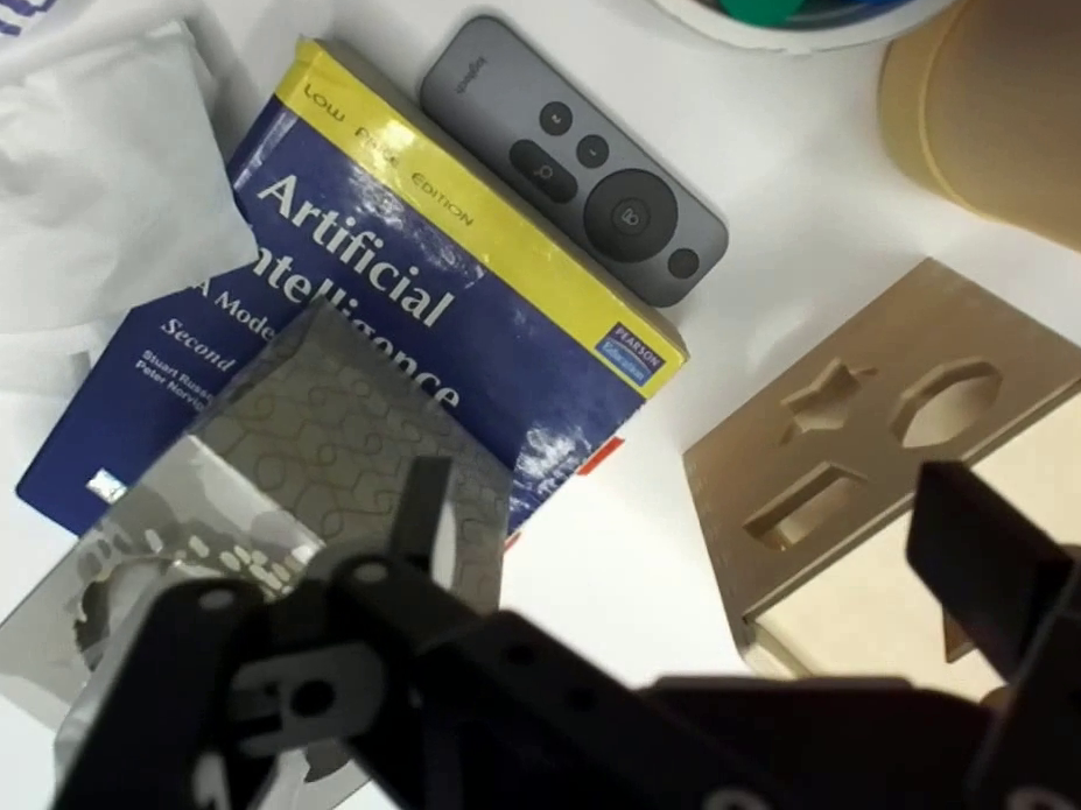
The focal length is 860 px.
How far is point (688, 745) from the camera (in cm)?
7.5
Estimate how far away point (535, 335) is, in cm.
33.8
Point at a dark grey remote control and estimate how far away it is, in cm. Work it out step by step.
Position in the image: (490, 82)
Edges: (444, 49), (700, 280)
Size in the image = √((700 - 444)² + (280 - 49)²) = 345 px
Actual size ≈ 14.1 cm
Depth = focal length × actual size / size in the image = 860 × 14.1 / 345 = 35.1 cm
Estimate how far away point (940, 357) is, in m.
0.308
